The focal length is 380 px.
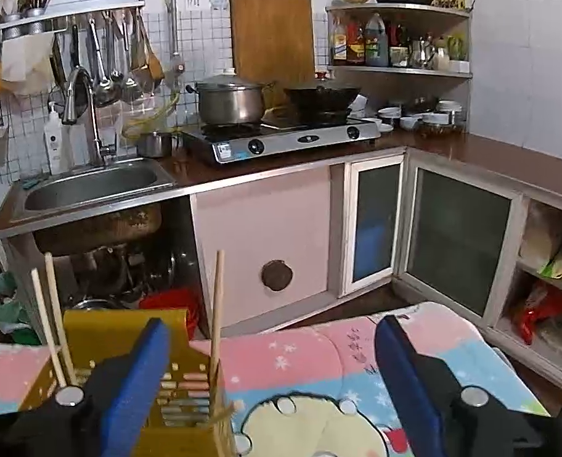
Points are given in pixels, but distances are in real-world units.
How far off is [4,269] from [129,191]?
0.895m

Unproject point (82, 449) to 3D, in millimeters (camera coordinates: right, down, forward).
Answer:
(-41, 47, 62)

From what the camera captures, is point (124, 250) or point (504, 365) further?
point (124, 250)

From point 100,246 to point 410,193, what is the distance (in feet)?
3.950

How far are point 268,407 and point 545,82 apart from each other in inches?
69.20

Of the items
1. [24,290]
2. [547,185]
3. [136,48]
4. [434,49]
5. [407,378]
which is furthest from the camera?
[434,49]

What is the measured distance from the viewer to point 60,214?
2.941ft

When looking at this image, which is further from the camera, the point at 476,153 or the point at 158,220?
the point at 476,153

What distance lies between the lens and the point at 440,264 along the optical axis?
1.508 metres

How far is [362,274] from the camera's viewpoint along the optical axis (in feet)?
5.344

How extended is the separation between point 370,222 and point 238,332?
2.242 feet

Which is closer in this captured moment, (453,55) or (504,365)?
(504,365)

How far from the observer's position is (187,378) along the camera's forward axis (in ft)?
0.927

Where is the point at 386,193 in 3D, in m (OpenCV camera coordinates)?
(0.433, -0.141, 1.521)

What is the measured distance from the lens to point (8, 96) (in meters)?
1.131

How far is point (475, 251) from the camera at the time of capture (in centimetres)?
132.3

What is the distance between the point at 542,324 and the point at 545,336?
51 mm

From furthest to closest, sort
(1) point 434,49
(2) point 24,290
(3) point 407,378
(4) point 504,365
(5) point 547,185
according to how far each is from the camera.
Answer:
(1) point 434,49, (5) point 547,185, (2) point 24,290, (4) point 504,365, (3) point 407,378

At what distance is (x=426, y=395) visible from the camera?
80 mm

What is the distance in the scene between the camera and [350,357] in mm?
423

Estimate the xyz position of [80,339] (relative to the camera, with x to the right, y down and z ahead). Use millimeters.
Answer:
(-159, 90, 264)

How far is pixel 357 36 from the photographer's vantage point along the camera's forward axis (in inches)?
68.47
